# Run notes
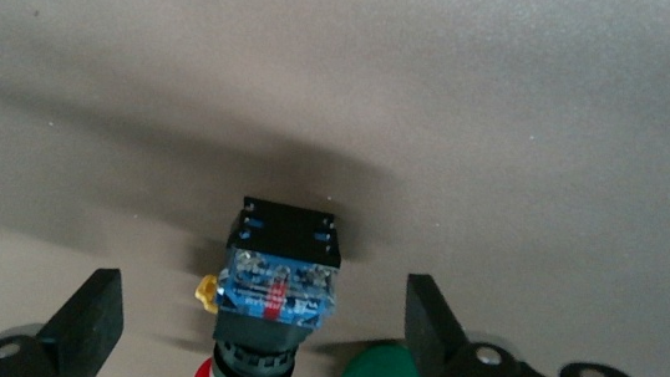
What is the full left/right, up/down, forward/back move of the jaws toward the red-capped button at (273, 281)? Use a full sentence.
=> The gripper-frame move from the fingertips to the red-capped button at (273, 281) is 4 mm right, 15 mm up and 17 mm back.
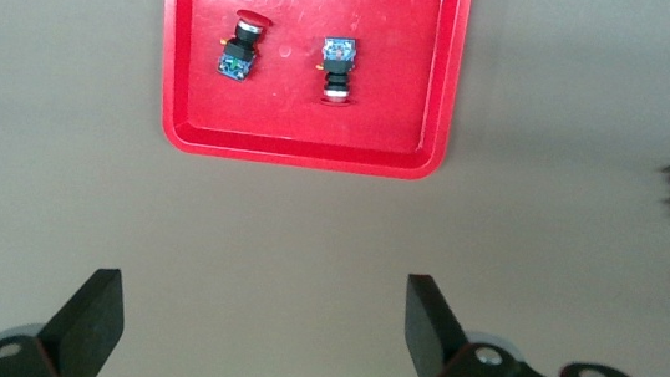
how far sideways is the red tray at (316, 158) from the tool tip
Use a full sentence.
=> The lateral shift required before the jaws line up with the red tray at (316, 158) is 35 mm right.
